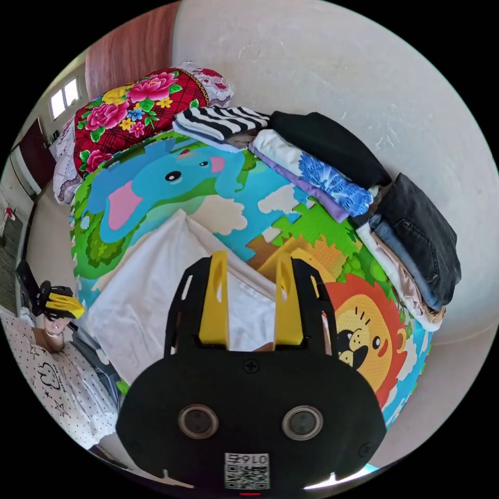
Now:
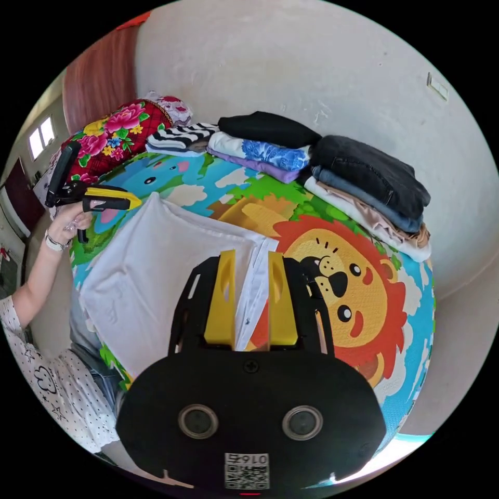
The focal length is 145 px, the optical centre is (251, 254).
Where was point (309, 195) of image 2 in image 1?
[358, 244]
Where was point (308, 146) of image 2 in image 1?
[377, 189]
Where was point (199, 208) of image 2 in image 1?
[236, 242]
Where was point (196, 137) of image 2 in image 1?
[238, 128]
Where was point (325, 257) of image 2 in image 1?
[358, 329]
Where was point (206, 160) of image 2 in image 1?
[247, 162]
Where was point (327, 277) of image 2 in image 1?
[353, 352]
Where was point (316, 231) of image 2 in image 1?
[357, 298]
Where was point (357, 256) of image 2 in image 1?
[382, 327]
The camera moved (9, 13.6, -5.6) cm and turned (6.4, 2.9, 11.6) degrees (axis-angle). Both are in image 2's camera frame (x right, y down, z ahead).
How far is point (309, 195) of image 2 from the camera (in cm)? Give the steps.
Match in image 1: (358, 244)
Lens distortion: too large to triangulate
Depth by eye ~ 41.3 cm
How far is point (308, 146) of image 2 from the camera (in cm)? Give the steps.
Match in image 1: (377, 189)
Lens distortion: too large to triangulate
Depth by eye ~ 35.3 cm
